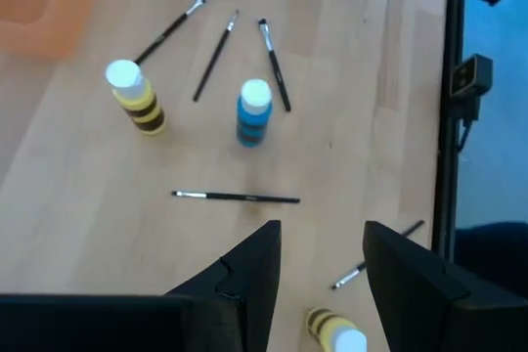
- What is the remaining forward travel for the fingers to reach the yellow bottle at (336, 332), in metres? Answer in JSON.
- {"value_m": 0.101}
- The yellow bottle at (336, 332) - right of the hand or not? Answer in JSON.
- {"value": true}
